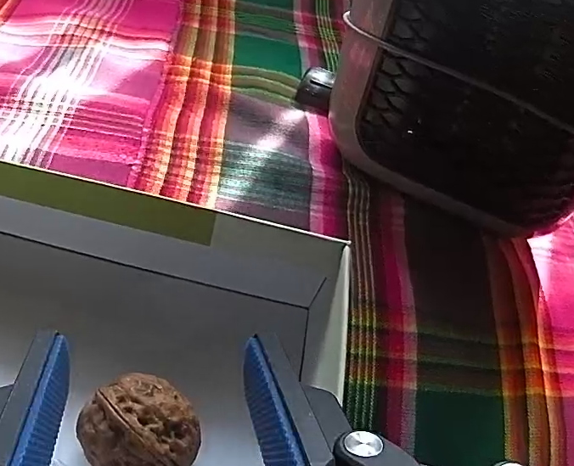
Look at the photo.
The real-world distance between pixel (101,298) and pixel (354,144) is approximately 111 millimeters.
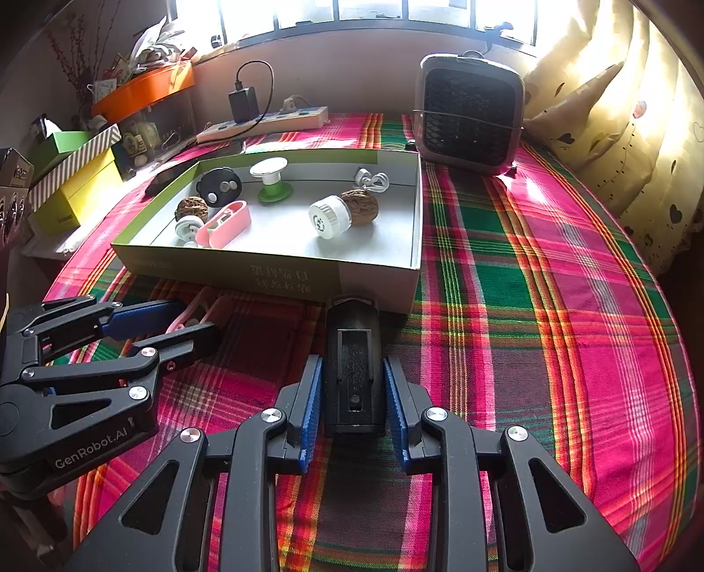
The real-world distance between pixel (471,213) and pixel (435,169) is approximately 86 millimeters.
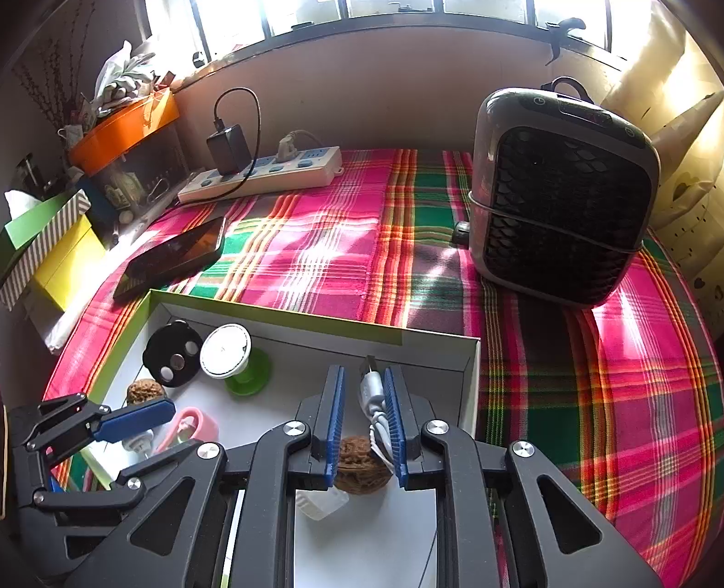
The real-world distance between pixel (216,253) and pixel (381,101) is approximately 329 millimeters.
